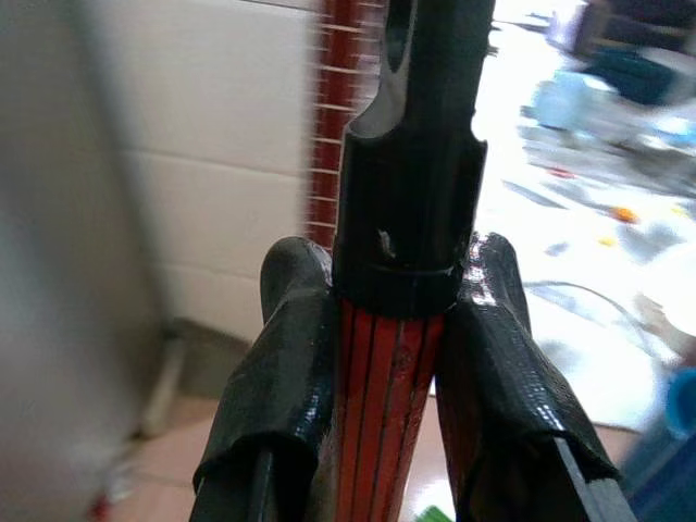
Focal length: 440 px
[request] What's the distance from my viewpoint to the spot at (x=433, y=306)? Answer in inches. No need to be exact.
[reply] approx. 3 in
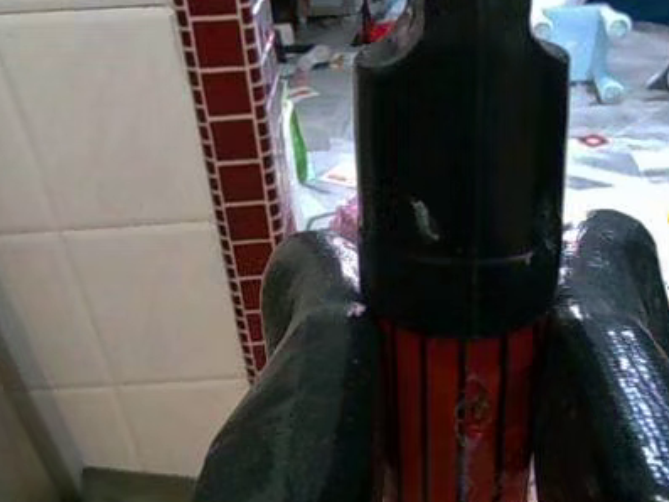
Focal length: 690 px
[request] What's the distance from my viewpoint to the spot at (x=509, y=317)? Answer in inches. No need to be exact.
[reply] approx. 3 in
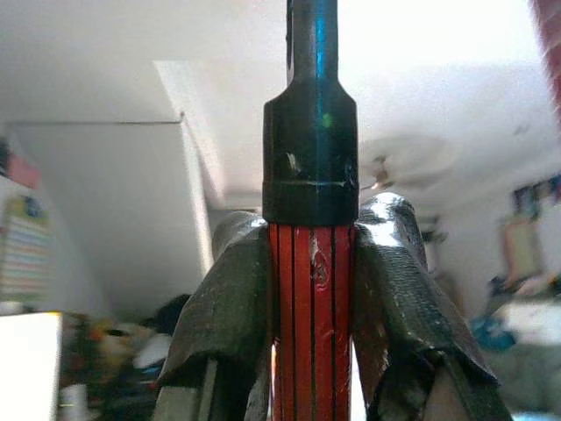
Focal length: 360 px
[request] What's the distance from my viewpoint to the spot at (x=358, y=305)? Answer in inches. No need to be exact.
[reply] approx. 3 in
